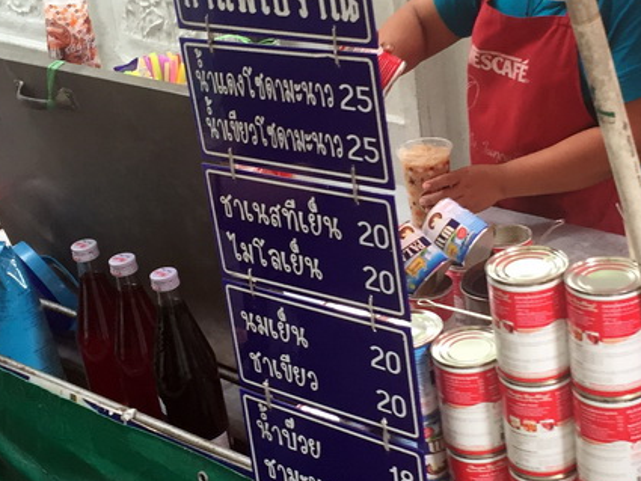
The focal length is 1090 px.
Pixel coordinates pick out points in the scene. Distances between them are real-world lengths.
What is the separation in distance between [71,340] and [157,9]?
2556 mm

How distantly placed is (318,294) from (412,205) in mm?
668

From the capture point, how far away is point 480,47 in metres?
2.23

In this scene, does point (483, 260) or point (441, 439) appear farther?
point (483, 260)

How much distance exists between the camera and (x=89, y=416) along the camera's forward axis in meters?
1.53

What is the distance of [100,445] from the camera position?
1.55m

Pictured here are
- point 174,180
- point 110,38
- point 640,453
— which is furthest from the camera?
point 110,38

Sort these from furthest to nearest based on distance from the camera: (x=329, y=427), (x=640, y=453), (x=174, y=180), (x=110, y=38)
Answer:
(x=110, y=38), (x=174, y=180), (x=329, y=427), (x=640, y=453)

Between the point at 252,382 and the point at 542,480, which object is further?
the point at 252,382

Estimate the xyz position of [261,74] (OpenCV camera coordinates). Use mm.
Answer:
(-55, -159, 1056)

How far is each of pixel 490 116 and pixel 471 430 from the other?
4.19 feet

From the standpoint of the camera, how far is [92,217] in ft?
5.40

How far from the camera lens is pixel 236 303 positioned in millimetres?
1212

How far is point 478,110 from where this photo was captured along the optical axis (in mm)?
2270

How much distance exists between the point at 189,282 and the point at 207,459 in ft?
0.89

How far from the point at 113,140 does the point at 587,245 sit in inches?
28.3

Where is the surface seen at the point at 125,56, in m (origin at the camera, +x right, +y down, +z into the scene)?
(-0.76, -0.72, 4.38)

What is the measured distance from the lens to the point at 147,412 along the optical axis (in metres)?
1.64

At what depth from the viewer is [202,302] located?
154 centimetres

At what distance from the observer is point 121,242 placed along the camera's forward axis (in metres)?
1.63

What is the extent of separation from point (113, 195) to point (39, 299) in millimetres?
275

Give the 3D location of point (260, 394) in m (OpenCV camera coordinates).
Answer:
(-0.07, 0.17, 1.24)

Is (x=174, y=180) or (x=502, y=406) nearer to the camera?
(x=502, y=406)
